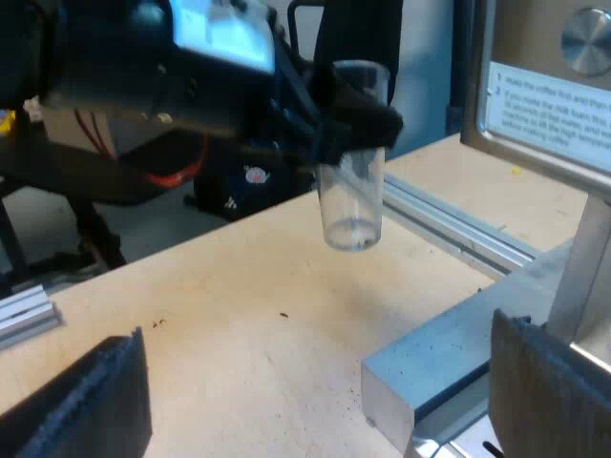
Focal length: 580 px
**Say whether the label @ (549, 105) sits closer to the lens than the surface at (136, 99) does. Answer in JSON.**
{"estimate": true}

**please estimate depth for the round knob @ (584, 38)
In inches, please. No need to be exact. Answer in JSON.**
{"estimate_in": 7}

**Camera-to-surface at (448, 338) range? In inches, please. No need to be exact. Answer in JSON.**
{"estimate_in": 15}

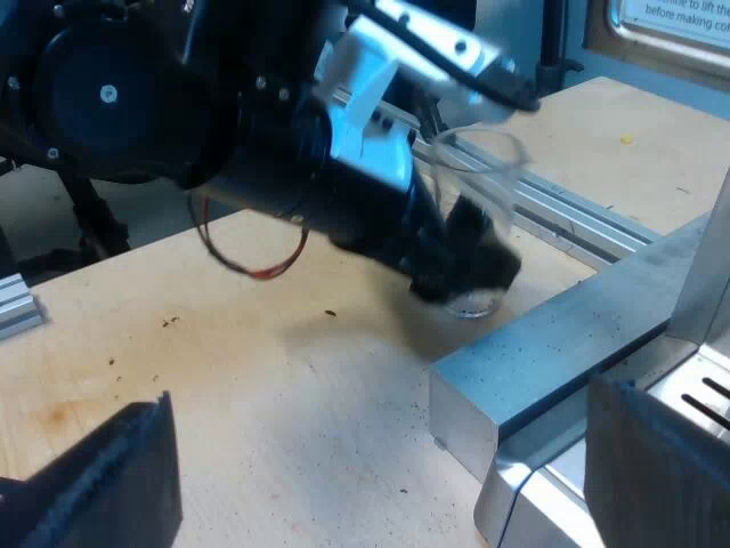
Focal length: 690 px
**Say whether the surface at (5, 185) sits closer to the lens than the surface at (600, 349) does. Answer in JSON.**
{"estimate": false}

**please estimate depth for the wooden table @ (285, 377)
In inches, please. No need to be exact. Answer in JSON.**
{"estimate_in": 17}

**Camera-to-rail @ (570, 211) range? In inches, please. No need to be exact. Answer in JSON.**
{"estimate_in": 19}

